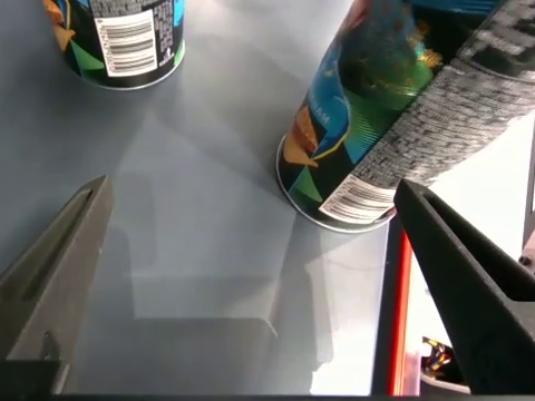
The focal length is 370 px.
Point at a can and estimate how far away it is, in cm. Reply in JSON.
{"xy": [119, 35], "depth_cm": 16.1}
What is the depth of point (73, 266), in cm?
9.5
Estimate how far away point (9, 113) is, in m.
0.18
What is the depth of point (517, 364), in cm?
7.5
